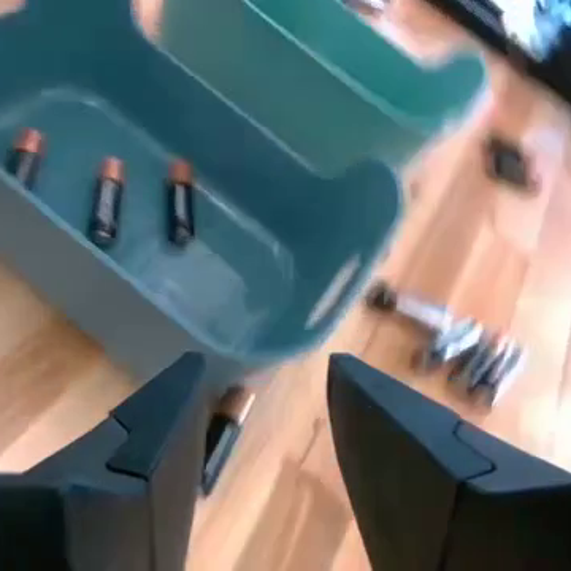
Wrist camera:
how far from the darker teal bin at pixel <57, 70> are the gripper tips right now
23.8 centimeters
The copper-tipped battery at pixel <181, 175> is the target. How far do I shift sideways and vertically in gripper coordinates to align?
left 3.3 centimeters / up 2.0 centimeters
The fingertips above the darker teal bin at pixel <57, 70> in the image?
no
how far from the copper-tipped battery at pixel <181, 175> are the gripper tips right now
18.5 centimeters
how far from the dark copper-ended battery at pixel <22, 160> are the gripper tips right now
18.8 centimeters
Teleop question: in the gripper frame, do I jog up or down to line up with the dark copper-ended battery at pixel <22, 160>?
up
